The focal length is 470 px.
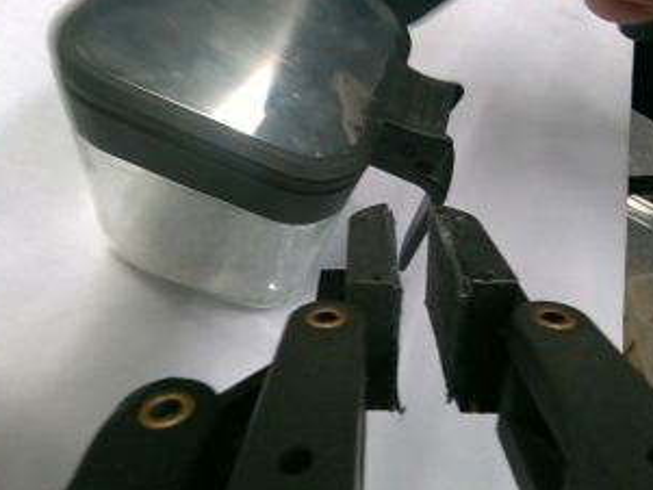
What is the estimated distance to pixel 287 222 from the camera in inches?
4.35

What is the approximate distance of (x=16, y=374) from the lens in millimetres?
147

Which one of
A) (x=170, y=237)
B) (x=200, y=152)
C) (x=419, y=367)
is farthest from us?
(x=419, y=367)

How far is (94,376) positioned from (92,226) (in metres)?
0.053

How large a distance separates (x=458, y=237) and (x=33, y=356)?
134 millimetres

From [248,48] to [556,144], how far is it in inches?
8.14

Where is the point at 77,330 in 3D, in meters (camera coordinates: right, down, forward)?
(-0.079, 0.027, 0.156)

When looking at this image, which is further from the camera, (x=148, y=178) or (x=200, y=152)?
(x=148, y=178)

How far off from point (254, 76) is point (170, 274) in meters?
0.083

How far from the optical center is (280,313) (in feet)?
0.573

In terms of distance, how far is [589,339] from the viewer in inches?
2.59

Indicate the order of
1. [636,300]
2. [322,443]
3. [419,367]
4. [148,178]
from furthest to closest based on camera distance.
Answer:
[636,300]
[419,367]
[148,178]
[322,443]

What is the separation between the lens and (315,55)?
11.7 cm

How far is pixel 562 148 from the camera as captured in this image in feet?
0.836

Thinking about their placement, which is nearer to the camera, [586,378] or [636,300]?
[586,378]

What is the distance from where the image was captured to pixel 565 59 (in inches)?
11.65

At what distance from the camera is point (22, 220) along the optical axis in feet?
0.552

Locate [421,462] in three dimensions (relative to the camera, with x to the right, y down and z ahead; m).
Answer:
(0.033, 0.076, 0.161)

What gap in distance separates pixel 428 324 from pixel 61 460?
12.9 centimetres

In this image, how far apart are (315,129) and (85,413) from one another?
0.111 metres

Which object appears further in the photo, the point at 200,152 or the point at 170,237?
the point at 170,237

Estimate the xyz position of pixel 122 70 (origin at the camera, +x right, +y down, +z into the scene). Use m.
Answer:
(-0.042, -0.036, 0.100)

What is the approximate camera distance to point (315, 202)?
0.106m
